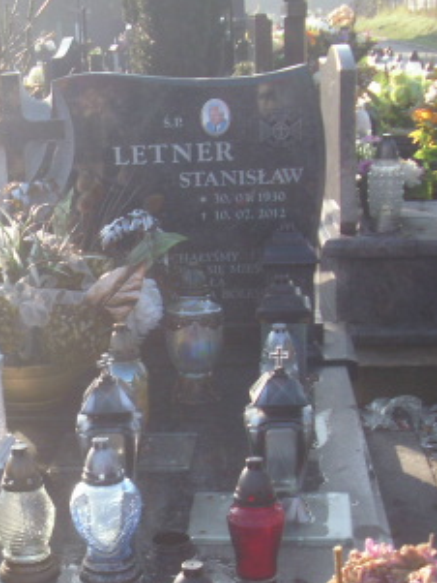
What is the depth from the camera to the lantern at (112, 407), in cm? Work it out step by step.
Edge pixels: (103, 354), (132, 476)
Real span across the line of sight: about 24.9 cm
Span in the image = sqrt((132 - 103)^2 + (476 - 354)^2) = 125 px
Focal length: about 1320 px
Depth = focal length * real span / span in the image = 1320 * 24.9 / 125 = 262.9 cm
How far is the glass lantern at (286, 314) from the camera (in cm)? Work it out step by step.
Edge pixels: (278, 276), (307, 378)
Real span across the line of sight: about 26.5 cm
Span in the image = sqrt((307 - 278)^2 + (378 - 276)^2) = 106 px
Depth = focal length * real span / span in the image = 1320 * 26.5 / 106 = 330.0 cm
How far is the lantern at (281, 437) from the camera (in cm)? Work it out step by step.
Edge pixels: (277, 363), (277, 495)
Real span across the line of sight: about 26.2 cm
Span in the image = 495 - 363 = 132 px
Depth = focal length * real span / span in the image = 1320 * 26.2 / 132 = 262.0 cm
